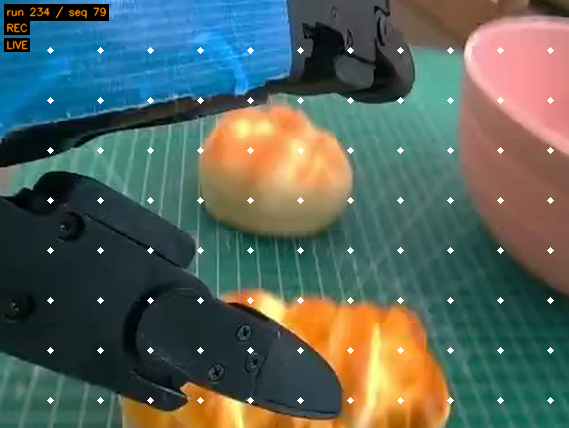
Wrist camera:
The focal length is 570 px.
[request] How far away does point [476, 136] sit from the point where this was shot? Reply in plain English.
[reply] Point [476, 136] sits about 259 millimeters away.
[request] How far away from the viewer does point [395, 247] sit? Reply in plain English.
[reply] Point [395, 247] sits about 304 millimeters away.
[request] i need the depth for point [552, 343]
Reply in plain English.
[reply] Somewhere near 270 millimeters.
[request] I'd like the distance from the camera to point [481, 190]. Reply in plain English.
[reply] Looks like 272 millimeters.
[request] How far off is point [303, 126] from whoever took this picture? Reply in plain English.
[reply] Looks like 288 millimeters.
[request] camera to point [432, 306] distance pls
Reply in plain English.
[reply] It's about 276 millimeters away.
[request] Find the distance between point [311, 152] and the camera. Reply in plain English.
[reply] Its depth is about 274 millimeters.
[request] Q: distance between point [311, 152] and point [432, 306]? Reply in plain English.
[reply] Roughly 96 millimeters.
